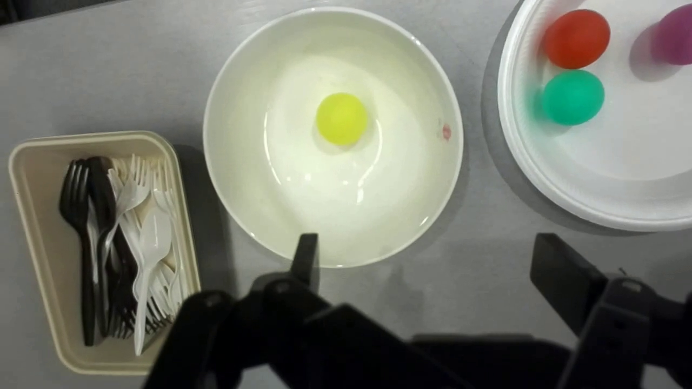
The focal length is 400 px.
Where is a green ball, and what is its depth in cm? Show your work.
Position in the image: (573, 99)
Edge pixels: (573, 71), (573, 125)
Size in pixels = 125 - 71 = 54 px
Actual size ≈ 3.8 cm
Depth = focal length · actual size / size in pixels = 400 · 3.8 / 54 = 28.1 cm
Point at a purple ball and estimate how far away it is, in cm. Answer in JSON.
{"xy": [671, 47], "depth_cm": 27.0}
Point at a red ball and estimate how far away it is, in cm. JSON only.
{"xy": [577, 35], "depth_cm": 26.4}
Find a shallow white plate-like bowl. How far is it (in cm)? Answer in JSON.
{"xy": [609, 166], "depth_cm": 31.0}
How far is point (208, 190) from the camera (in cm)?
36.9
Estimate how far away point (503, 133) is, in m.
0.314
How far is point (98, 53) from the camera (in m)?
0.353
